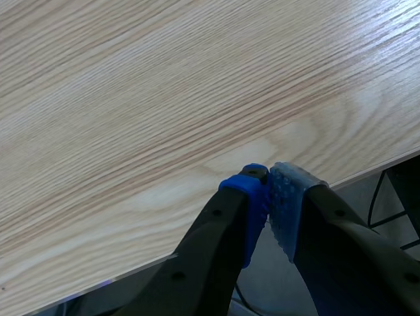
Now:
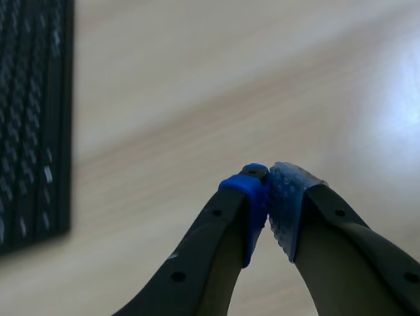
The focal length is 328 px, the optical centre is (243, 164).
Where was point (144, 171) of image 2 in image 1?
[44, 25]
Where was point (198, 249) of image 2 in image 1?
on the gripper
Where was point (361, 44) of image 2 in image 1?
out of view
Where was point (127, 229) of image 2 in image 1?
[30, 89]
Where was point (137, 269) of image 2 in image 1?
[42, 128]
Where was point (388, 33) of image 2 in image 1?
out of view
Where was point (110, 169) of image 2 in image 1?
[9, 27]
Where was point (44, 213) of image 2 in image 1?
out of view
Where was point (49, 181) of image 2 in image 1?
out of view
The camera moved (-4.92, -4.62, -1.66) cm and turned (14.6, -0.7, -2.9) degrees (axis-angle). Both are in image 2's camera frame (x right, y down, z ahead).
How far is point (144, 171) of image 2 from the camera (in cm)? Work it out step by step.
Match in image 1: (44, 25)
Lens distortion: small
Without the rotation = (44, 25) rotated by (-14.6, 0.7, 2.9) degrees = (68, 108)
Parallax in x = 68 - 144 = -76 px
Pixels from centre = 68 - 243 = -175 px
Depth = (focal length · move right - pixels from centre · move ahead) / parallax = (328 · (-4.92) - (-175) · (-1.66)) / (-76) = (-1613.76 - 290.5) / (-76) = -1904.26 / (-76) = 25.1 cm
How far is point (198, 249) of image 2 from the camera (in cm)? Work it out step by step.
Match in image 1: it moves with the camera, so can't triangulate
Depth by eye ≈ 7.2 cm
